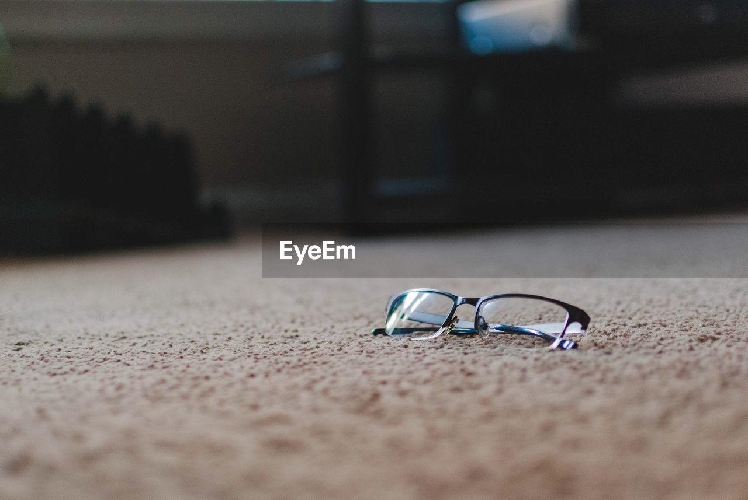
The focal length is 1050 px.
<question>How long is the eyeglass frame at pixel column 506, row 328 please? Reply in plain English.</question>
<answer>A ruler laid along the eyeglass frame at pixel column 506, row 328 would read about 13.2 centimetres.</answer>
<question>Guess how far the eyeglass frame at pixel column 506, row 328 is from the lens. Reply in plain English.</question>
<answer>The camera sees the eyeglass frame at pixel column 506, row 328 at a depth of 68.6 centimetres.</answer>
